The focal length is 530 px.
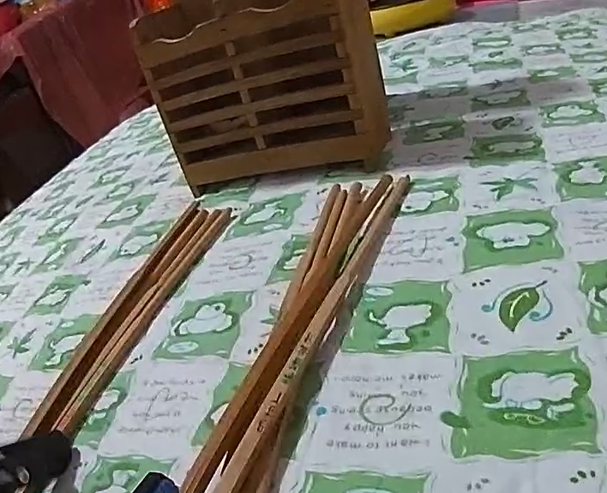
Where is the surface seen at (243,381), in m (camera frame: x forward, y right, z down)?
(0.188, -0.023, 0.048)

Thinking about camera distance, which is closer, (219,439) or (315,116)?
(219,439)

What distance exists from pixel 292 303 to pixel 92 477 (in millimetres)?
111

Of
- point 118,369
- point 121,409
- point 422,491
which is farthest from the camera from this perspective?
point 118,369

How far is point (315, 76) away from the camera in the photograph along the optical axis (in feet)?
1.029

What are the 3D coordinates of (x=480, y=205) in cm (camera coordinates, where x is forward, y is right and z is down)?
(25.6, 8.8, -2.2)

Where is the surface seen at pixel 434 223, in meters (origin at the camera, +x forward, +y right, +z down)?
(0.255, 0.064, -0.012)

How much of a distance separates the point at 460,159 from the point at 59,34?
5.993 ft

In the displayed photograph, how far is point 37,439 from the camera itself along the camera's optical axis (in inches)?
7.30

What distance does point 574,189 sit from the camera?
0.241 metres

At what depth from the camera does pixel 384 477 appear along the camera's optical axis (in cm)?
14.6

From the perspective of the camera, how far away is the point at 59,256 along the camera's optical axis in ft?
1.263

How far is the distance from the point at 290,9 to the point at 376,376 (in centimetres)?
21.8

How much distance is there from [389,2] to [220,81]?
0.514 meters

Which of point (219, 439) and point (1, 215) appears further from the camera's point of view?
point (1, 215)

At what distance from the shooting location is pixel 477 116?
13.98 inches

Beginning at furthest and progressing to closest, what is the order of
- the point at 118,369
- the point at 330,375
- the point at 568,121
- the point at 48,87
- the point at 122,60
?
the point at 122,60
the point at 48,87
the point at 568,121
the point at 118,369
the point at 330,375

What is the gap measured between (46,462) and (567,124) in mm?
341

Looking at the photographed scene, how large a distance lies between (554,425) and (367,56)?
0.265 metres

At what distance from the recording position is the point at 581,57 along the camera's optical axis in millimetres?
418

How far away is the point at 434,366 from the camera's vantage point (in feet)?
0.584

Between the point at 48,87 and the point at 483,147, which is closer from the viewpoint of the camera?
the point at 483,147

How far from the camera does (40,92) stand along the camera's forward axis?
161.3 cm
